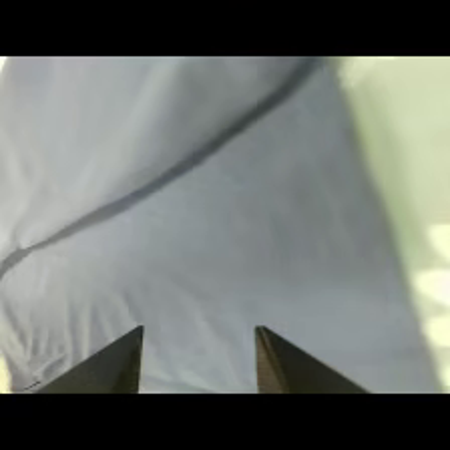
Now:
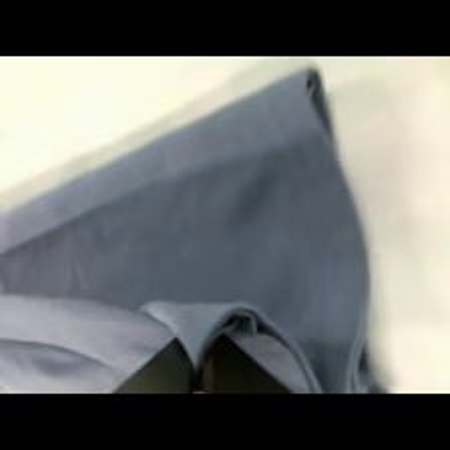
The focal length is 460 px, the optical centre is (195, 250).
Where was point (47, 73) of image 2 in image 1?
out of view
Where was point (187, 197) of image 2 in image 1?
out of view
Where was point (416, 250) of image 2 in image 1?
out of view
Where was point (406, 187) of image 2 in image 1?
out of view
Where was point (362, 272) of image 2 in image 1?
out of view
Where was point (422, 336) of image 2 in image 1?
out of view
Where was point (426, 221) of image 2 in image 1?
out of view
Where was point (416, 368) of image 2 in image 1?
out of view
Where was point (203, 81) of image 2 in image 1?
out of view
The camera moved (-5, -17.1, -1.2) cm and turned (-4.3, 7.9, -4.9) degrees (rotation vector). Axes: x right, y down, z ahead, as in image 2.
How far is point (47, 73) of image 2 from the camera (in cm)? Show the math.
In image 1: out of view, so can't triangulate
Depth ≈ 29.4 cm
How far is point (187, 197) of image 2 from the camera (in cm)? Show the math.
In image 1: out of view, so can't triangulate
Depth ≈ 24.1 cm
